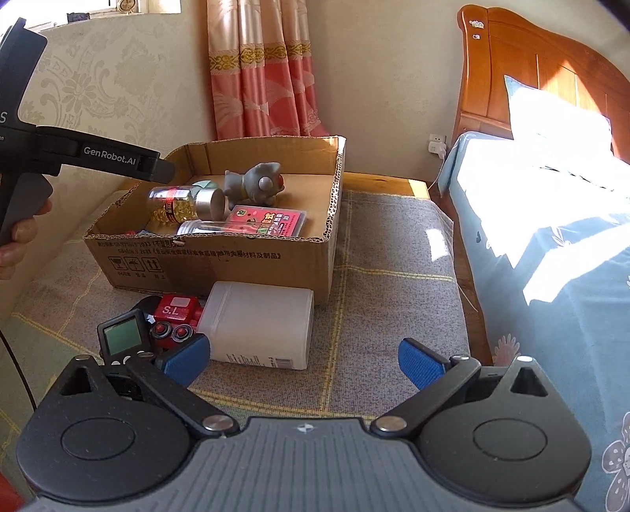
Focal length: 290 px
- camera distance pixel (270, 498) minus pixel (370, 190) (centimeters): -38.3
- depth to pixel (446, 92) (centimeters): 107.3
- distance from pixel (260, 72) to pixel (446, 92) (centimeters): 90.3
